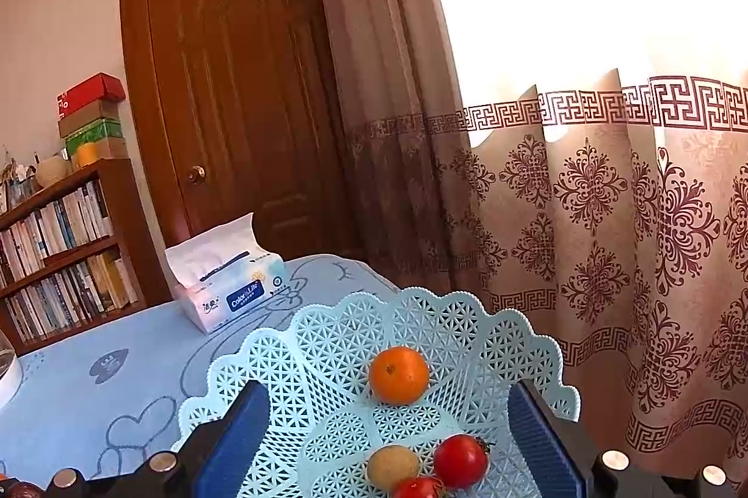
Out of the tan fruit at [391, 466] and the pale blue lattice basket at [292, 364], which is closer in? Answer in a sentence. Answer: Checking the tan fruit at [391, 466] against the pale blue lattice basket at [292, 364], the one with less depth is the tan fruit.
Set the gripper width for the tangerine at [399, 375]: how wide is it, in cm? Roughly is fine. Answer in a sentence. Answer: From the image, the width of the tangerine at [399, 375] is estimated at 4 cm.
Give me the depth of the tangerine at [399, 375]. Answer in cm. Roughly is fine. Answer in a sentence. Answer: The z-distance from the camera to the tangerine at [399, 375] is 23 cm.
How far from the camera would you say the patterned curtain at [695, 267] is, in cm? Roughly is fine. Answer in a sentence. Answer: Along the camera's viewing axis, the patterned curtain at [695, 267] is 28 cm out.
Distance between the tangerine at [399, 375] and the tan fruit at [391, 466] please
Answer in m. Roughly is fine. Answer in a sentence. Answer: In the real scene, the tangerine at [399, 375] and the tan fruit at [391, 466] are separated by 0.07 m, point to point.
